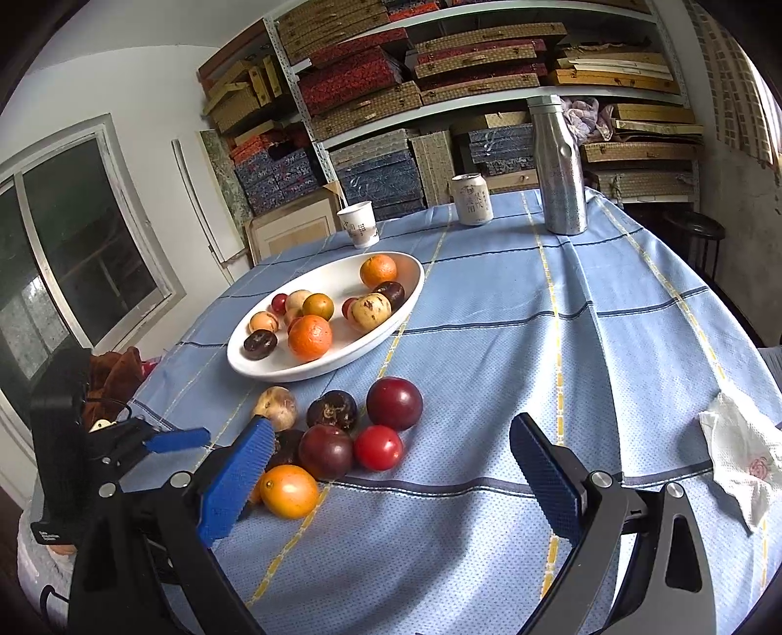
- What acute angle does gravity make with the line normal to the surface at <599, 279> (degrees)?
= 0
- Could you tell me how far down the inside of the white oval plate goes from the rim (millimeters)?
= 30
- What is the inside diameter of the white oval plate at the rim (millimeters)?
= 234
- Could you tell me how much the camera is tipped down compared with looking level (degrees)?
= 31
